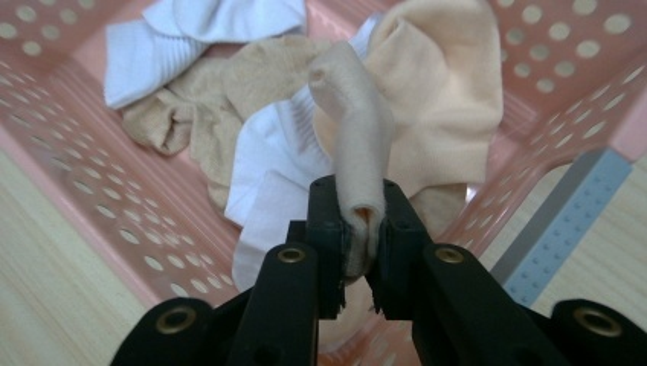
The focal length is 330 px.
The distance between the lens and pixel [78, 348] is 18.7 centimeters.
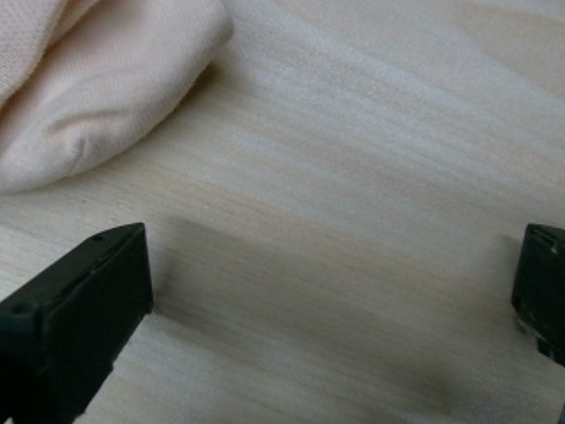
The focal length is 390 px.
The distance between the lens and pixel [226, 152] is 10.2 centimeters.
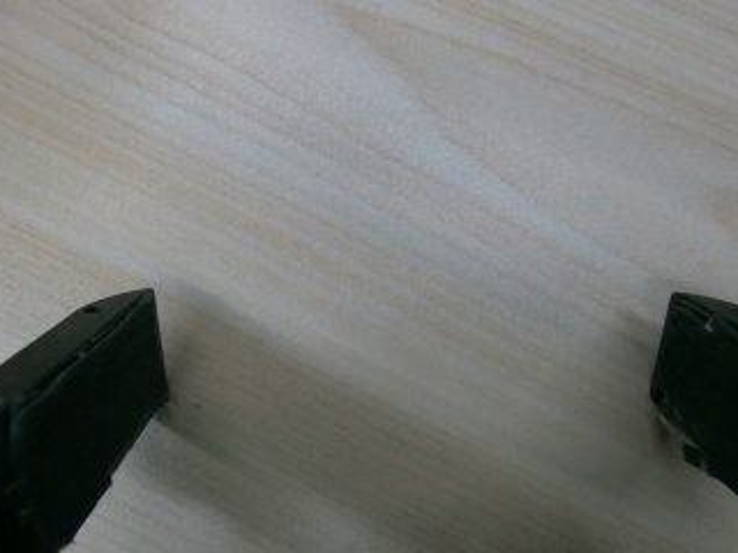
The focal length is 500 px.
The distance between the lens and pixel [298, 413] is 9.9 centimeters.
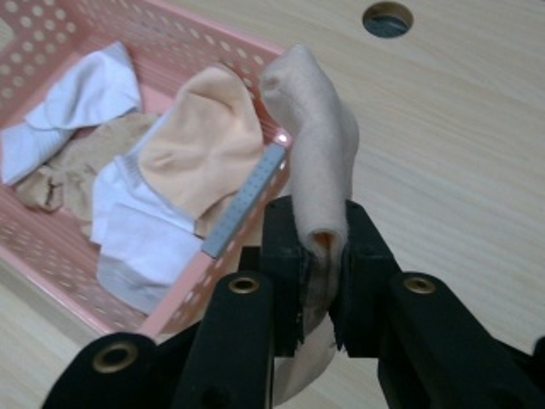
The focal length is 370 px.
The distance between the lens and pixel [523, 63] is 32.6 centimeters.
